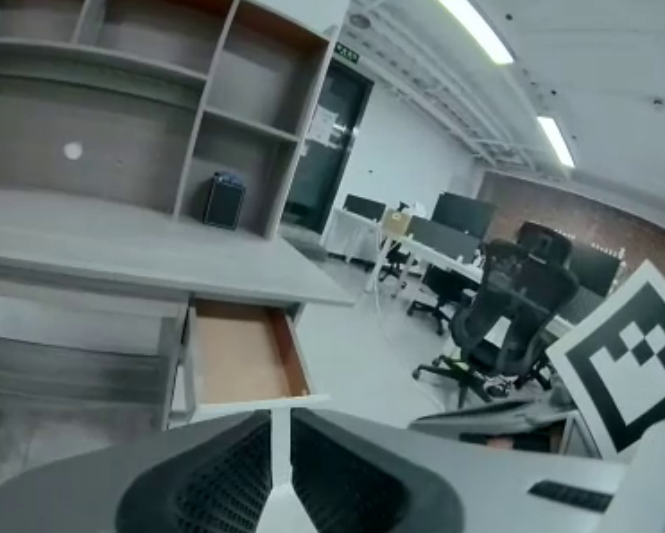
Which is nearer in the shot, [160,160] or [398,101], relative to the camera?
[160,160]

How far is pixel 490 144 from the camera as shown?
177.59 inches

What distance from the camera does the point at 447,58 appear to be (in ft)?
8.874

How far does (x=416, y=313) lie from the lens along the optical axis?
3.208 meters

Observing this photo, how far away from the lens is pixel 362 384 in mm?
1479

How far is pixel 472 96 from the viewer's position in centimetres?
316.8

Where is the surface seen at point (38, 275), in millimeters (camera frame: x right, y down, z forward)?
(-392, 6, 236)

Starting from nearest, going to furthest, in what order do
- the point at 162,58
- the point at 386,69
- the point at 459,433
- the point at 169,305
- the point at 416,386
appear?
the point at 459,433 < the point at 169,305 < the point at 162,58 < the point at 416,386 < the point at 386,69

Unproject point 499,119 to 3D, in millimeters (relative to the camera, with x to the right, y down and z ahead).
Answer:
(2524, -2159, 3608)

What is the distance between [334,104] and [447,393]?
3666mm

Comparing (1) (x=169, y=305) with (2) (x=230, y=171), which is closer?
(1) (x=169, y=305)

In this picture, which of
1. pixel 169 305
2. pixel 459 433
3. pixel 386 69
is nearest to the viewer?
pixel 459 433

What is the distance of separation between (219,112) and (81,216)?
366 mm

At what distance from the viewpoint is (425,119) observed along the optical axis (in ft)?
13.761

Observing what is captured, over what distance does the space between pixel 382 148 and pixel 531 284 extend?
3304mm

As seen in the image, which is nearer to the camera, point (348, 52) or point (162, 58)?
point (162, 58)

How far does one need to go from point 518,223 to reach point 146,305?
19.349 ft

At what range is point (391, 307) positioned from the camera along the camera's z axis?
10.035 ft

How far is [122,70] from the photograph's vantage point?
44.4 centimetres

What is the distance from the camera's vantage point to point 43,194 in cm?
40.5

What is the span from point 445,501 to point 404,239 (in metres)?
2.838

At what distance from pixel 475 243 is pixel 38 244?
8.635ft

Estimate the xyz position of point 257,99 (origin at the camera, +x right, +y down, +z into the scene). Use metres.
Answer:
(-0.190, -0.463, 0.664)
